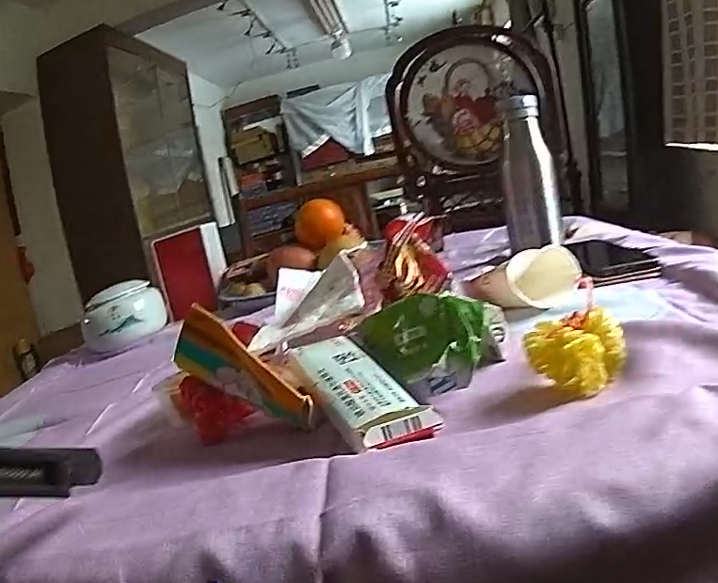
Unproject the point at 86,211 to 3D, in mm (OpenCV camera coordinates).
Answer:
(-1394, -466, 2709)

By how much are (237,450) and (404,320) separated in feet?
0.408

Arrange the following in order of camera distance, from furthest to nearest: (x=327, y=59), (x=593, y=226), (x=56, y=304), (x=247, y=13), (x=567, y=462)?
1. (x=327, y=59)
2. (x=247, y=13)
3. (x=56, y=304)
4. (x=593, y=226)
5. (x=567, y=462)

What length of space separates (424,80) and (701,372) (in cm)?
69.5

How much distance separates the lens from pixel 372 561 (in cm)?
18.7

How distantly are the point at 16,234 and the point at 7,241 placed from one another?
102 millimetres

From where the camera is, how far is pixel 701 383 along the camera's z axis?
25.4 centimetres

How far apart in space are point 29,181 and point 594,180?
274.6 cm

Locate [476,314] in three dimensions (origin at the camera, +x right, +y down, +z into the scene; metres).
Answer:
(0.065, 0.012, 0.318)

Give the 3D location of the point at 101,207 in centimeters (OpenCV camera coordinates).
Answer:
(-130.8, -47.5, 271.4)

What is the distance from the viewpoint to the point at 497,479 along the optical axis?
0.682ft

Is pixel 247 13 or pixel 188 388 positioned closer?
pixel 188 388

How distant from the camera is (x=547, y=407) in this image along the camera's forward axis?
10.93 inches

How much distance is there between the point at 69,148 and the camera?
2630 millimetres

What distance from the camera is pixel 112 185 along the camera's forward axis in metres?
2.698

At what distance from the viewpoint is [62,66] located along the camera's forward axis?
252.7 cm

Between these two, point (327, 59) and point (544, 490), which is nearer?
point (544, 490)

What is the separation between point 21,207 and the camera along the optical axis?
2.673 metres

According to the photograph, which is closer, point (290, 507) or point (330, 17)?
point (290, 507)

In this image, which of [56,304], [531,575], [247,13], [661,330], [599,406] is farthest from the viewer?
[247,13]

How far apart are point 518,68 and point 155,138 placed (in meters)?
2.869

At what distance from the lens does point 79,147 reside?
2633 millimetres

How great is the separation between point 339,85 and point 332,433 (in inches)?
206.30
